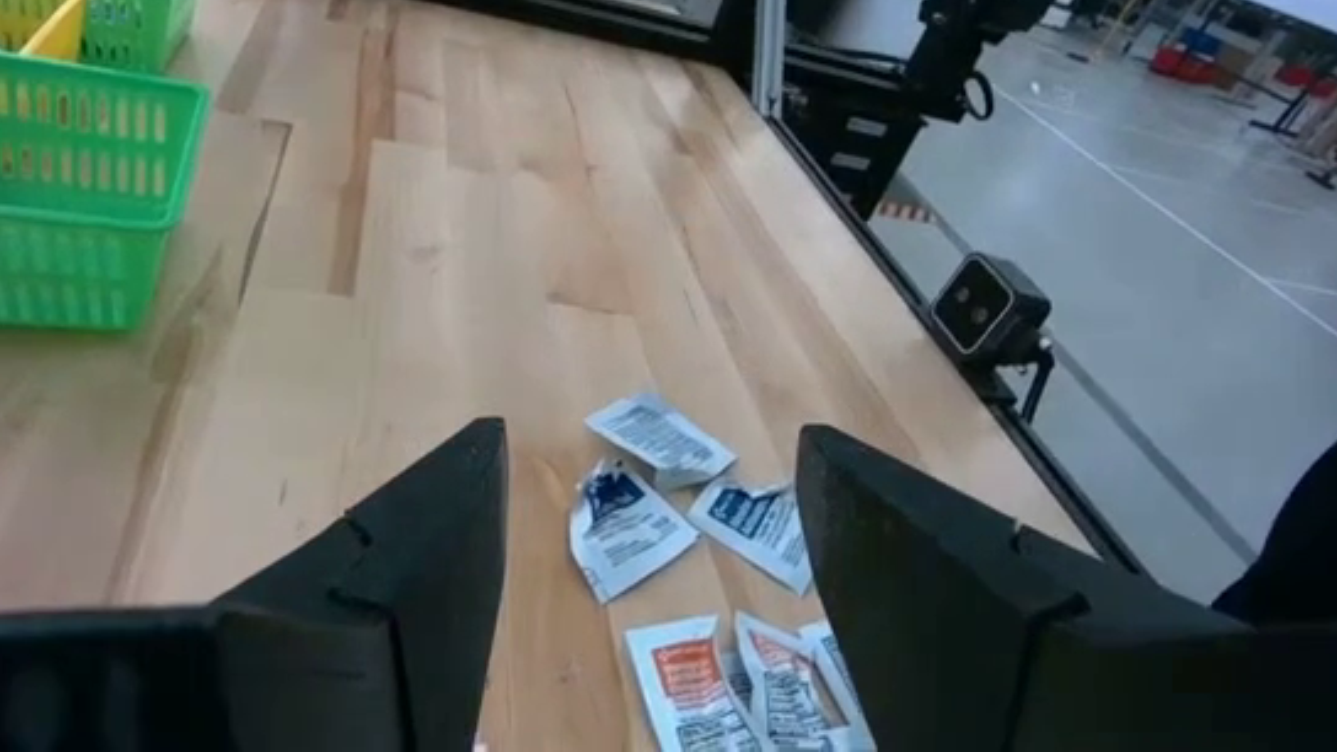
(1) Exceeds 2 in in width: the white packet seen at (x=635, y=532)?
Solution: no
